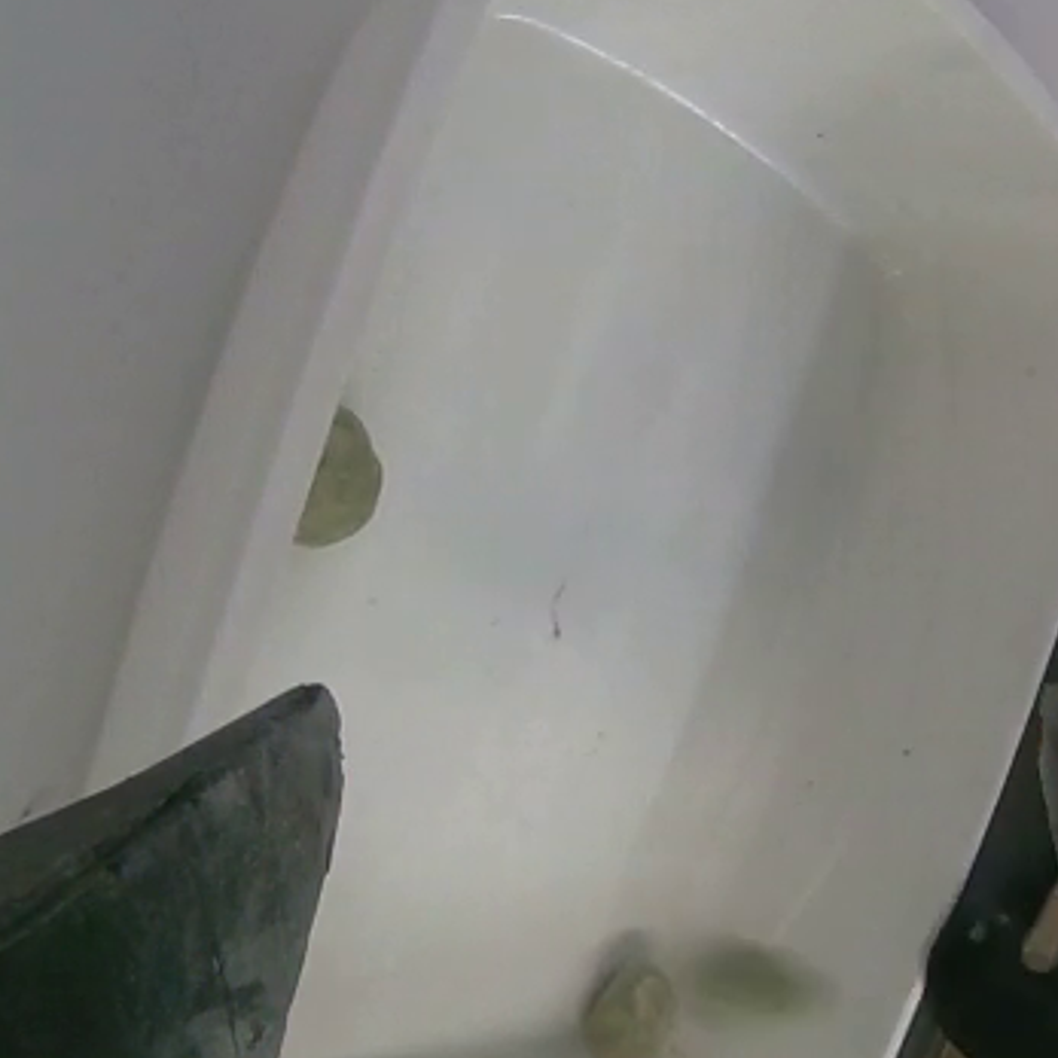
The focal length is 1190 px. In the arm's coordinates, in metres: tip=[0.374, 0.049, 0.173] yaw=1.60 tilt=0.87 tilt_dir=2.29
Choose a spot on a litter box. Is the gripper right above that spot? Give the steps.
Litter box: pixel (711, 278)
Where the gripper would land: (209, 466)
Offset right in the image ≈ 0.153 m
Offset up in the image ≈ 0.025 m
Image right, in the arm's axes = (cos(yaw), sin(yaw)) = (cos(1.60), sin(1.60)) = (-0.029, 1.000)
Image up, in the arm's axes = (-sin(yaw), cos(yaw)) = (-1.000, -0.029)
Move = offset right * image right + offset up * image up = 0.153 * (-0.029, 1.000) + 0.025 * (-1.000, -0.029) = (-0.029, 0.152) m
Goal = tip + move = (0.374, 0.049) + (-0.029, 0.152) = (0.345, 0.201) m
Length of the move = sqrt((-0.029)^2 + 0.152^2) = 0.155 m
Lined up (within 0.02 m)? 0.155 >= 0.02, so no
